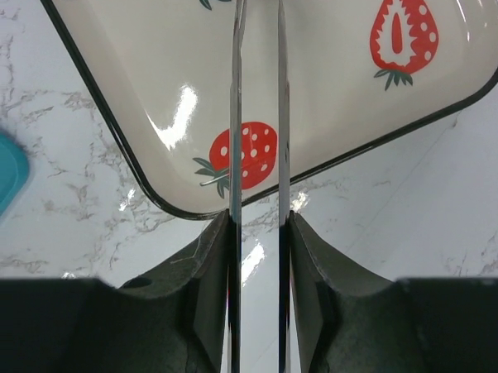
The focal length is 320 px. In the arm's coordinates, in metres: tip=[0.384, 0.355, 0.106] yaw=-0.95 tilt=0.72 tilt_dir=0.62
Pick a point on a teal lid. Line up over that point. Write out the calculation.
Teal lid: pixel (13, 161)
Going straight down, the gripper lands at: (259, 190)
Gap right in the image ≈ -0.179 m
Gap up in the image ≈ 0.020 m
Image right, in the arm's axes = (cos(yaw), sin(yaw)) = (cos(-0.95), sin(-0.95)) = (0.582, -0.813)
Image up, in the arm's axes = (-sin(yaw), cos(yaw)) = (0.813, 0.582)
Move = gap right × image right + gap up × image up = -0.179 × (0.582, -0.813) + 0.020 × (0.813, 0.582) = (-0.088, 0.157) m
Goal = tip + move = (0.384, 0.355) + (-0.088, 0.157) = (0.296, 0.512) m
Length of the move = √((-0.088)² + 0.157²) = 0.180 m
Lined up before moving (within 0.02 m)? 0.180 ≥ 0.02, so no
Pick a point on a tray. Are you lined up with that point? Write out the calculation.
Tray: pixel (390, 54)
Going straight down, the gripper lands at: (259, 190)
Gap right in the image ≈ 0.090 m
Gap up in the image ≈ 0.090 m
Image right, in the arm's axes = (cos(yaw), sin(yaw)) = (cos(-0.95), sin(-0.95)) = (0.582, -0.813)
Image up, in the arm's axes = (-sin(yaw), cos(yaw)) = (0.813, 0.582)
Move = gap right × image right + gap up × image up = 0.090 × (0.582, -0.813) + 0.090 × (0.813, 0.582) = (0.126, -0.021) m
Goal = tip + move = (0.384, 0.355) + (0.126, -0.021) = (0.510, 0.334) m
Length of the move = √(0.126² + (-0.021)²) = 0.128 m
Lined up (within 0.02 m)? 0.128 ≥ 0.02, so no
